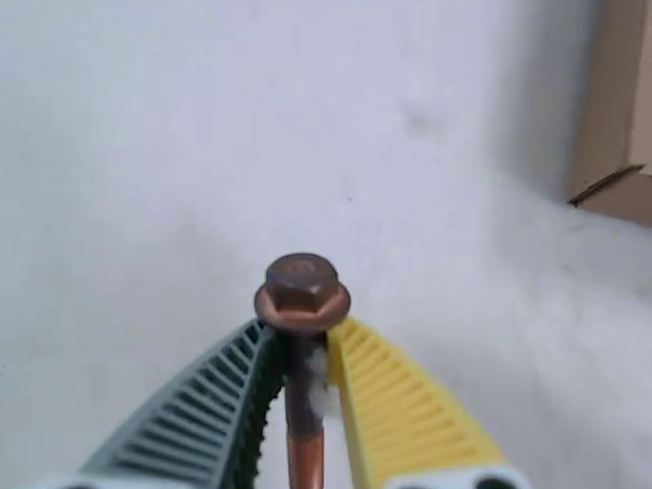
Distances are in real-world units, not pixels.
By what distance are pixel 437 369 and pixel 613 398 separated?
61 millimetres

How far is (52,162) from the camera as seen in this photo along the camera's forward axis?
19.8 cm

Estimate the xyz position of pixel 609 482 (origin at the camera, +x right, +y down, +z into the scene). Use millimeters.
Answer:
(95, 80, 170)

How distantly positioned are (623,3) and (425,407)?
0.538 ft

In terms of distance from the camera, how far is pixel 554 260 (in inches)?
7.20

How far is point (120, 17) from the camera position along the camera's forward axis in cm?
20.7

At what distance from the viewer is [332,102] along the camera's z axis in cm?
19.6

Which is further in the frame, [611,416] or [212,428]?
[611,416]

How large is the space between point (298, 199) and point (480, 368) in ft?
0.294

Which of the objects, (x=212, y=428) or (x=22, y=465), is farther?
(x=22, y=465)

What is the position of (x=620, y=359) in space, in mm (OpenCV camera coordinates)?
(102, 40, 177)

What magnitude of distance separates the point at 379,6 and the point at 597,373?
0.527 ft

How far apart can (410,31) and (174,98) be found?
0.098 meters

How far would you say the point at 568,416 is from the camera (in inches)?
6.84

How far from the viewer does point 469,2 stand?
20.1 cm

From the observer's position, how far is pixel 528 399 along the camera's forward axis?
175 millimetres

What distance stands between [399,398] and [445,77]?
0.139 meters

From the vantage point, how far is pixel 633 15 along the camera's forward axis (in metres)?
0.166

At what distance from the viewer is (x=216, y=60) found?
0.201 metres

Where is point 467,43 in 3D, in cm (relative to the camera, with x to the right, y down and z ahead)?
(5.6, -7.9, 19.8)
